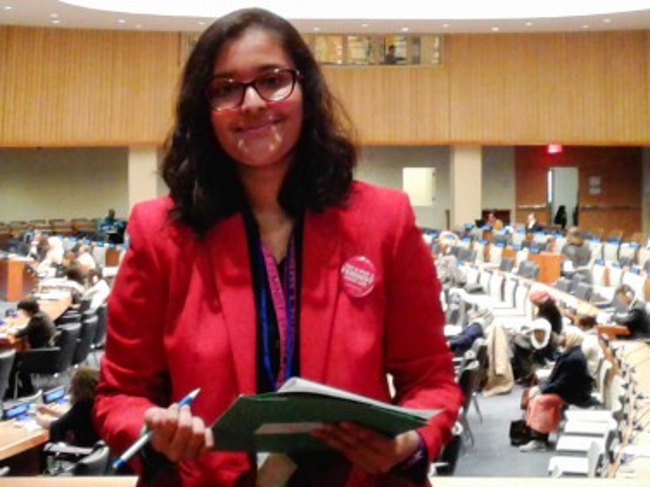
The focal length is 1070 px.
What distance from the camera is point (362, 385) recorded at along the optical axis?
1.79 meters

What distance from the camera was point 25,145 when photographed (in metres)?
24.5

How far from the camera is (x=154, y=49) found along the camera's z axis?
977 inches

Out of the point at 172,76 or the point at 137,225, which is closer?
the point at 137,225

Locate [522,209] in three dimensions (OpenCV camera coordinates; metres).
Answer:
(5.45, -0.96, 29.74)

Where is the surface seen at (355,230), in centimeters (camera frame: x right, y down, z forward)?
(5, -2, 184)

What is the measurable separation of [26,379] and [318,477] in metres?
10.6

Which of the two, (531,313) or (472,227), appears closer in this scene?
(531,313)

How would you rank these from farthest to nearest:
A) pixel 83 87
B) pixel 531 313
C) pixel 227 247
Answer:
pixel 83 87 → pixel 531 313 → pixel 227 247

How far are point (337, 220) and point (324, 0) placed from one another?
2373cm

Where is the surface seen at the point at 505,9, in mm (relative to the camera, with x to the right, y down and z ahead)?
(4220, -5474, 24652)

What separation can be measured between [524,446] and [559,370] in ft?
2.50

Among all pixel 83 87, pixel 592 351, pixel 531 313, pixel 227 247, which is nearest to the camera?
pixel 227 247

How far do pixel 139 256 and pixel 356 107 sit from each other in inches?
957

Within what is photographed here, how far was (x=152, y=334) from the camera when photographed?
184cm

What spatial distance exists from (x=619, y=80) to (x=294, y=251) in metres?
24.9

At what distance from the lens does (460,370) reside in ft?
32.9

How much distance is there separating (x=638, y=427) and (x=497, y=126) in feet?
61.9

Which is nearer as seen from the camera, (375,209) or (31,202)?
(375,209)

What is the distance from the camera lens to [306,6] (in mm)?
24461

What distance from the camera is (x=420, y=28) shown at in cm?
2433

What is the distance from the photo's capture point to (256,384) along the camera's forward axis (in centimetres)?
180

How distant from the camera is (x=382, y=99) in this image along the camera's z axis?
2605 centimetres
